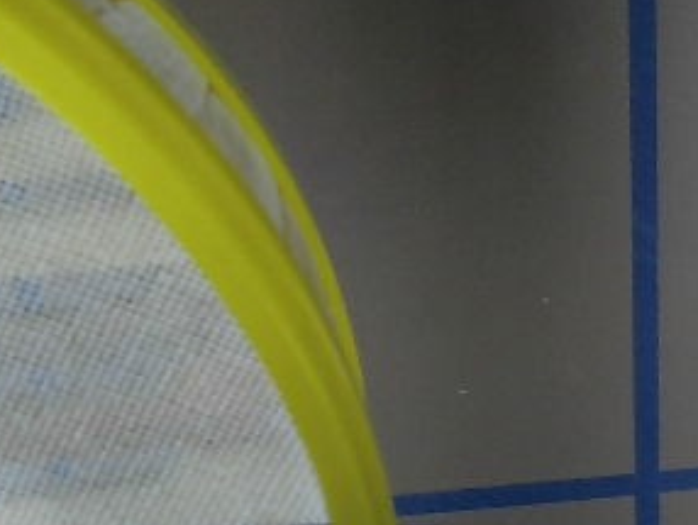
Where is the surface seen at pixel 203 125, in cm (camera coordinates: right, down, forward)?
(-1.6, -1.5, 12.0)

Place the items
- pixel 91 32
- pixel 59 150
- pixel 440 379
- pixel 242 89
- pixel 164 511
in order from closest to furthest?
pixel 91 32 < pixel 59 150 < pixel 164 511 < pixel 242 89 < pixel 440 379

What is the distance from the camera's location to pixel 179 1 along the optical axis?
39.6cm

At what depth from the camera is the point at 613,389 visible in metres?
0.460

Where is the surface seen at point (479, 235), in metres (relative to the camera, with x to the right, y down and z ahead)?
(0.050, -0.010, 0.434)

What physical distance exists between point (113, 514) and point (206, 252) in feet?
0.215

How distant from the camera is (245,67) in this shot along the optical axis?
0.406 m

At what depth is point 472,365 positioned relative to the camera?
17.88 inches

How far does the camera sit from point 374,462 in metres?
0.134

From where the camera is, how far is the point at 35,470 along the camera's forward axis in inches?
6.46

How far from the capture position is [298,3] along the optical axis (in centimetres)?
39.9

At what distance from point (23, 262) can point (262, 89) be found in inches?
10.44

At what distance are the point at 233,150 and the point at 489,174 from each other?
30.6 cm

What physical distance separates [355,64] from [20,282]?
0.883ft

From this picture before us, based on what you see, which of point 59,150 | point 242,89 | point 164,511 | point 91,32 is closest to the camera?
point 91,32

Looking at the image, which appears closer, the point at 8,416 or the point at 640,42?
the point at 8,416

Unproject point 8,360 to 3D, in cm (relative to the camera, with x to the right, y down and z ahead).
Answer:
(-4.8, 1.4, 15.8)

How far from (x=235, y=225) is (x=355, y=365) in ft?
0.169

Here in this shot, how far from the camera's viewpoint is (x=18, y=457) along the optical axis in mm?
163

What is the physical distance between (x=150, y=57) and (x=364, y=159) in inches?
11.91

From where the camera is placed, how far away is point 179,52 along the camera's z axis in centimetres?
13.3

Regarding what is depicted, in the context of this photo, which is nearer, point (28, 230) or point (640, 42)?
point (28, 230)

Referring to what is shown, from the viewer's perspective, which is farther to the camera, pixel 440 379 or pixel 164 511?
pixel 440 379
